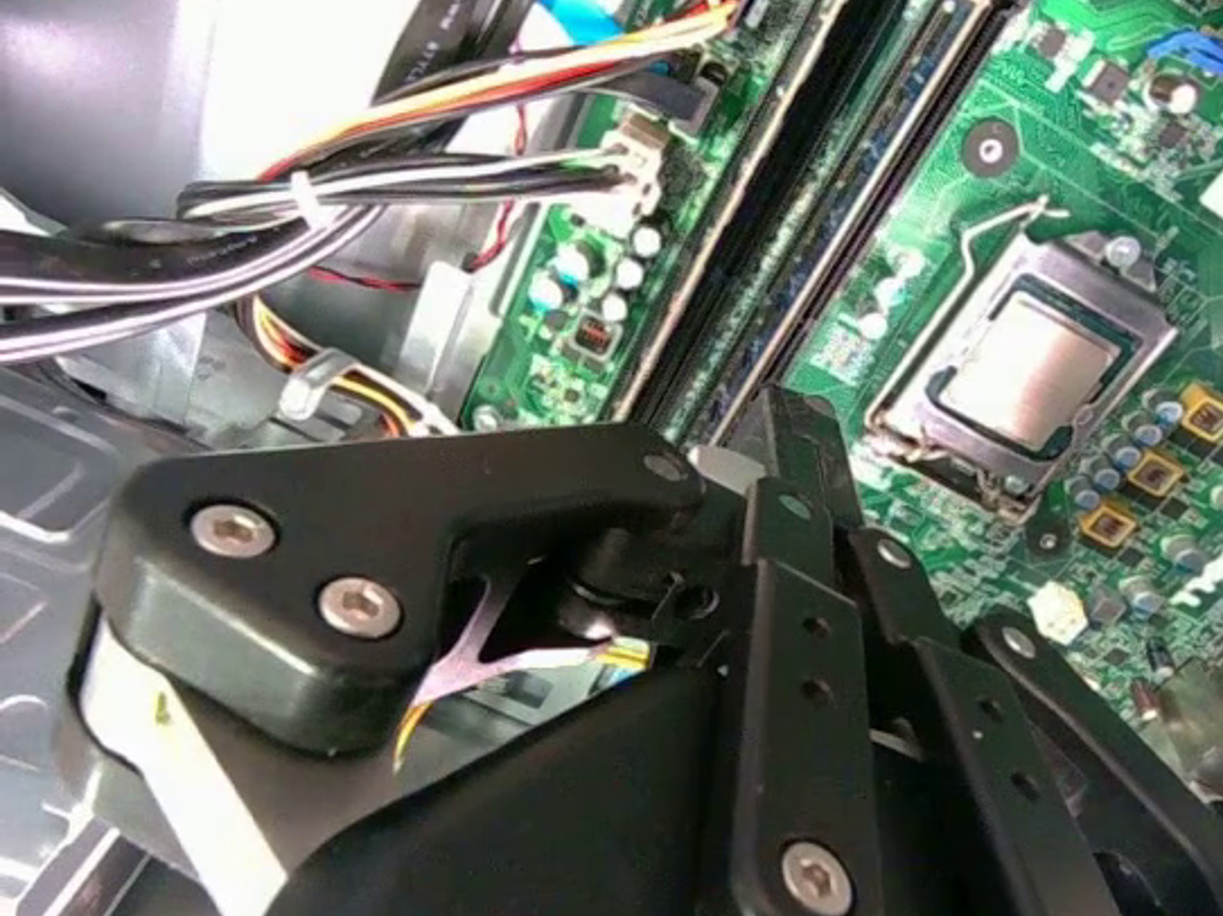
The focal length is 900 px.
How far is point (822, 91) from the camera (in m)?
0.184
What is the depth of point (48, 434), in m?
0.232
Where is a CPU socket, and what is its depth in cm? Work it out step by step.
Pixel: (1030, 353)
Edges: (928, 475), (1110, 259)
Size in the image = √((1110 - 928)² + (475 - 259)²) = 282 px
Real size ≈ 6.8 cm
Distance from the camera = focal length × real size / size in the image = 900 × 6.8 / 282 = 21.7 cm
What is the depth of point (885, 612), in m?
0.115
